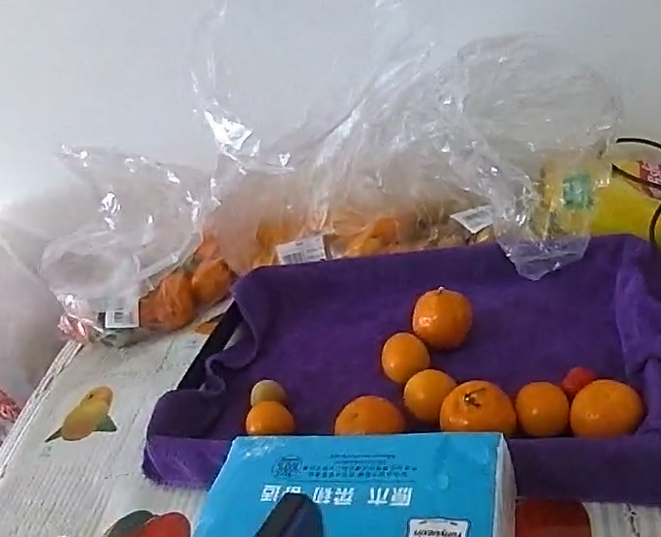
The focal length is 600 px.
Of the point at (54,321) and the point at (407,37), the one nearer the lens is the point at (407,37).
Straight-line distance, the point at (630,225) to the point at (288,402): 294 mm.
The point at (288,402) has a depth from the camera of 423 mm.
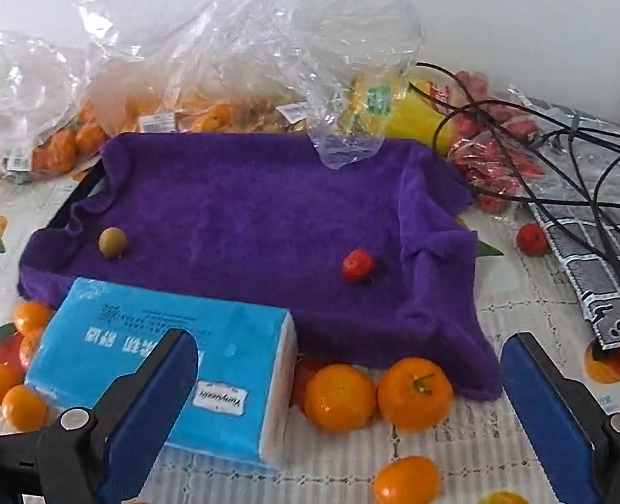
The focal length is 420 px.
Of the point at (332,80) and the point at (313,472), the one nearer the lens is the point at (313,472).
Straight-line distance, the point at (17,304) to the point at (314,231): 283 mm.
The point at (17,304) has a depth from the camera of 308 mm.
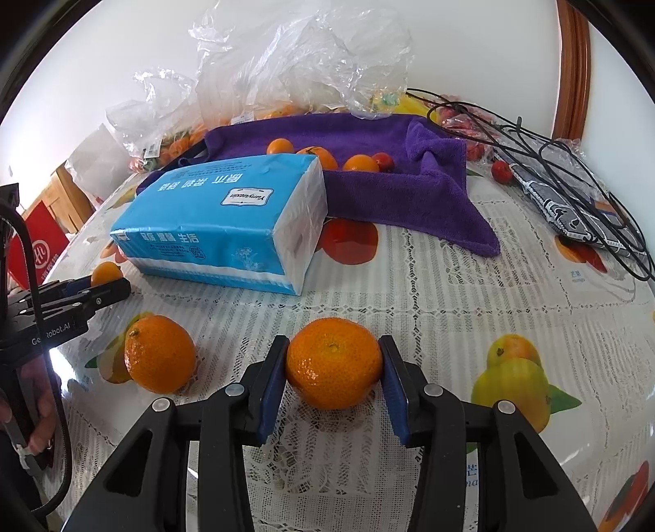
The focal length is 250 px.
Of the point at (333,451) and the point at (306,321), the one nearer the lens is the point at (333,451).
Straight-line distance, the point at (412,392) to the point at (306,321): 79 mm.
The point at (412,392) has a depth from the camera of 74 mm.
